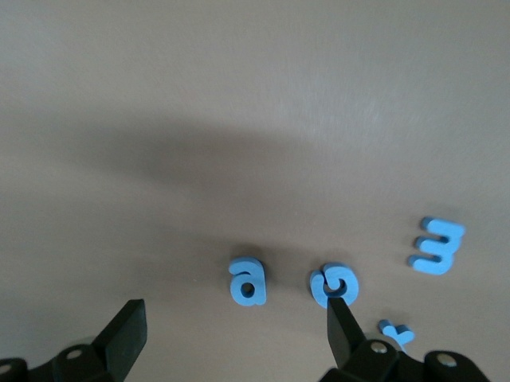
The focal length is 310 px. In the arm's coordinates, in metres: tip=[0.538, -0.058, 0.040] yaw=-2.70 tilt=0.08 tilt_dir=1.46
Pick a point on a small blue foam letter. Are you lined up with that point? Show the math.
Small blue foam letter: pixel (249, 280)
Spot straight below the gripper: (242, 270)
Gap right in the image ≈ 0.005 m
Gap up in the image ≈ -0.007 m
Image right, in the arm's axes = (cos(yaw), sin(yaw)) = (cos(-2.70), sin(-2.70)) = (-0.904, -0.427)
Image up, in the arm's axes = (-sin(yaw), cos(yaw)) = (0.427, -0.904)
Move = gap right × image right + gap up × image up = 0.005 × (-0.904, -0.427) + (-0.007) × (0.427, -0.904) = (-0.008, 0.004) m
Target = tip + move = (0.538, -0.058) + (-0.008, 0.004) = (0.530, -0.054) m
Distance to move = √((-0.008)² + 0.004²) = 0.009 m
Lined up (within 0.02 m)? 0.009 < 0.02, so yes
